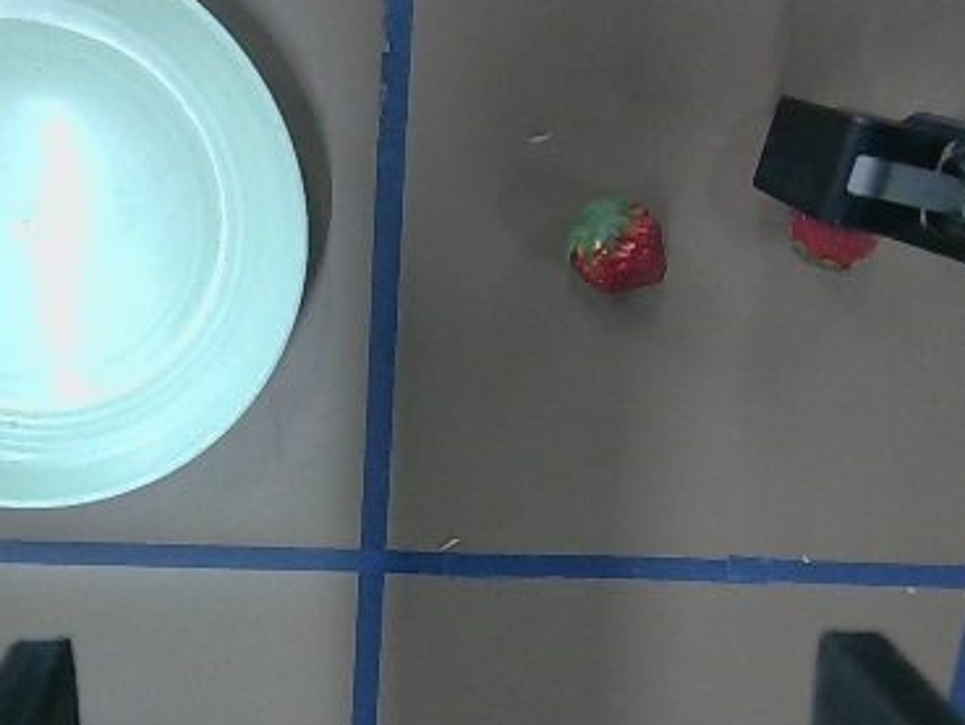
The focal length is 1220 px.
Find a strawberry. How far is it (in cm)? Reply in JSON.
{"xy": [615, 249], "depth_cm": 40.9}
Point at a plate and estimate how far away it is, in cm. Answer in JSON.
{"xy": [6, 197], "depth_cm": 42.3}
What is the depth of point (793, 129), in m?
0.333
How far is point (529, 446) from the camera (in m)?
0.458
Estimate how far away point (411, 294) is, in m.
0.440
